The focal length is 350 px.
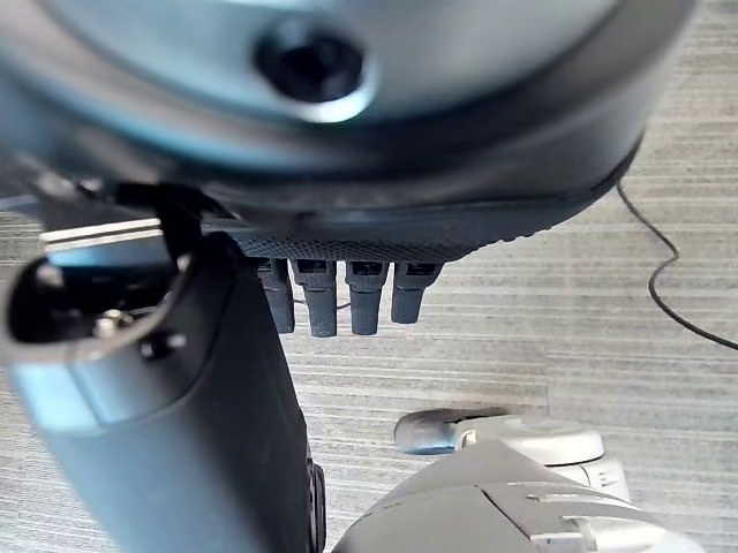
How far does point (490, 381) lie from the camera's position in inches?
22.81

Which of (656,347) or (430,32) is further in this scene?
(656,347)

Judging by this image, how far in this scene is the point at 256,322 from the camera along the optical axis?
0.06 m

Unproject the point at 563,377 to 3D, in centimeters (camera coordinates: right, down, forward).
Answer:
(31.9, 14.3, 56.7)

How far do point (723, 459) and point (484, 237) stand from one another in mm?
736

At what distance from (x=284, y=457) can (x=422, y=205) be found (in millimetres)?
55

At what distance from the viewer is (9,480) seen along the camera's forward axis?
785 millimetres

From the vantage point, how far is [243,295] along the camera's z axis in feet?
0.19

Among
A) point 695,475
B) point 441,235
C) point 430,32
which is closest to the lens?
point 430,32

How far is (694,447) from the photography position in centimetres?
52.9

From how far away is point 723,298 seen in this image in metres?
0.54

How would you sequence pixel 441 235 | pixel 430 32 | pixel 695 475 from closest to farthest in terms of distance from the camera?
pixel 430 32, pixel 441 235, pixel 695 475

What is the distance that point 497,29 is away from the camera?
4.3 cm

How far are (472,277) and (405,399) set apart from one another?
0.24 m

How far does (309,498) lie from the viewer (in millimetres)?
82

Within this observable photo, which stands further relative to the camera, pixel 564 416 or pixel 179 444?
pixel 564 416

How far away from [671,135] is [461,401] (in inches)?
22.59

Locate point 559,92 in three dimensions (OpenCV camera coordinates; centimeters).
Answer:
(2.8, -2.9, 5.0)

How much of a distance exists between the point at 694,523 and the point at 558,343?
0.34m

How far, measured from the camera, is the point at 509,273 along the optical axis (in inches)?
23.29

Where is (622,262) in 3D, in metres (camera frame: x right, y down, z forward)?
(0.420, -0.046, 0.572)

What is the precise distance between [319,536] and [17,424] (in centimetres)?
109.9

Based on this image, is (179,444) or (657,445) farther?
(657,445)
